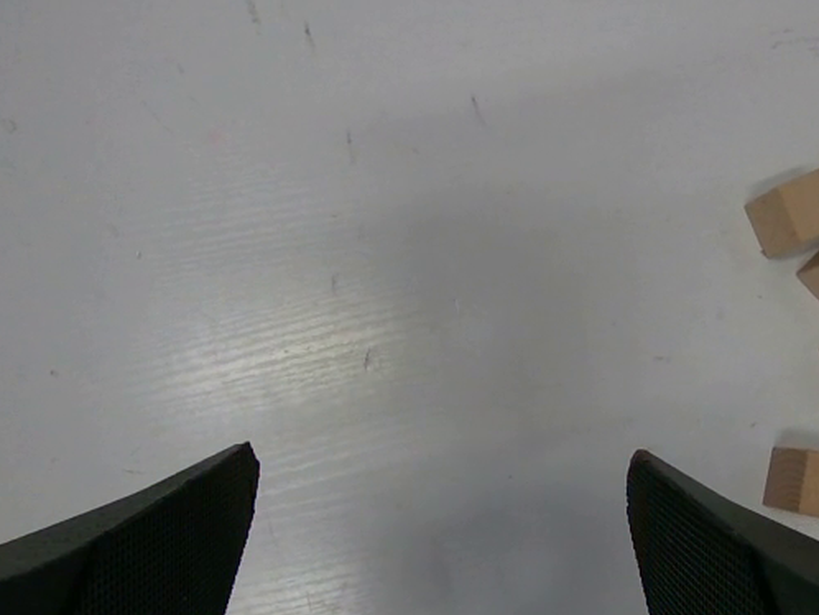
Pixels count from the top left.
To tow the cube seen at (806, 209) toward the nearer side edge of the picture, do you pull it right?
Yes.
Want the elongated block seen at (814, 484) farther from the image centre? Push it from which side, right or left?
Left.
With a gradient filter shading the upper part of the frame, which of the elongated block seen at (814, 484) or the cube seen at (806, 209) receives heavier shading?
The cube.
